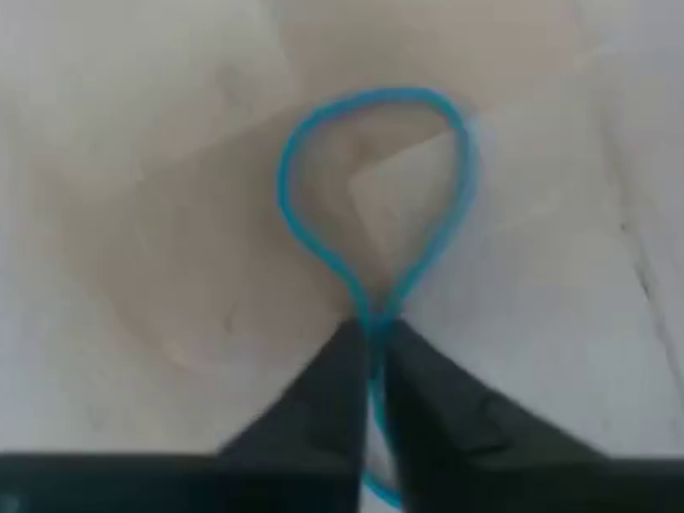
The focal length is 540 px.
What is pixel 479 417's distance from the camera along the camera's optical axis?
6.8cm

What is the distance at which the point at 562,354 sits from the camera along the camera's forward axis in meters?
0.099

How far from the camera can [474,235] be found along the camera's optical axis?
9.1 centimetres

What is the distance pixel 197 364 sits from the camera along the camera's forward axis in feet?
0.307

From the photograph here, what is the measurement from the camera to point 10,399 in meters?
0.093

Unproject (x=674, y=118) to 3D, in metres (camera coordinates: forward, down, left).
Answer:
(0.088, -0.022, -0.053)

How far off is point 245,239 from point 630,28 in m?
0.067

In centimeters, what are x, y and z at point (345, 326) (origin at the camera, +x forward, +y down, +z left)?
(9.4, 1.2, 0.0)

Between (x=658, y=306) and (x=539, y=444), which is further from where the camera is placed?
(x=658, y=306)

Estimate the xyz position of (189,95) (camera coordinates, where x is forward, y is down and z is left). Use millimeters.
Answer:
(80, -24, 23)

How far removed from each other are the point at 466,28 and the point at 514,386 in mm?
62

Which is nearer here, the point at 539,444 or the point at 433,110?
the point at 539,444

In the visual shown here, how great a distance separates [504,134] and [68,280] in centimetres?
7.5

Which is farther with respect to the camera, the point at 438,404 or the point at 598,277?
the point at 598,277

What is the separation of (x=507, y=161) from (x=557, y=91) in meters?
0.013

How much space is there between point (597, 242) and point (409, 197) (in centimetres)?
3.3

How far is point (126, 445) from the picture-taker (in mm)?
98

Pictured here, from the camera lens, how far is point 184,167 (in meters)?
0.083

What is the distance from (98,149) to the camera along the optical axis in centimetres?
8.1

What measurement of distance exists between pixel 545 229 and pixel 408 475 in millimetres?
46

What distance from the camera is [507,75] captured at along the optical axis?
8.3 centimetres
